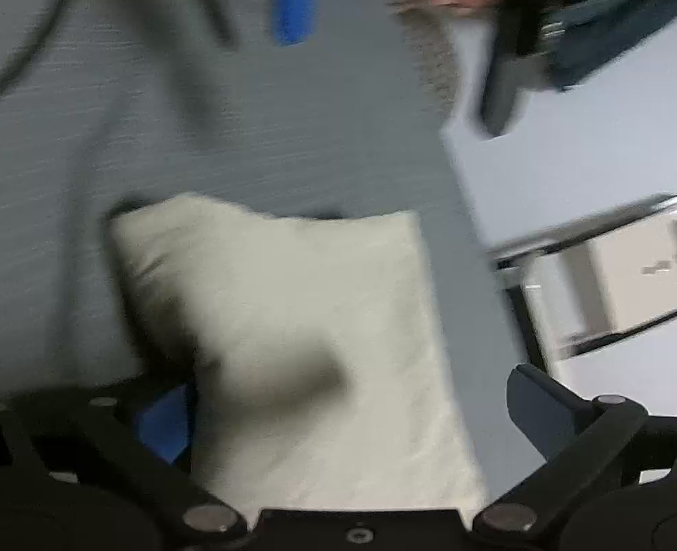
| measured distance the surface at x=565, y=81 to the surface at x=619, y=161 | 0.303 metres |
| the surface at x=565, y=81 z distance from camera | 1.287 metres |
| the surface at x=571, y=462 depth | 0.069 metres |
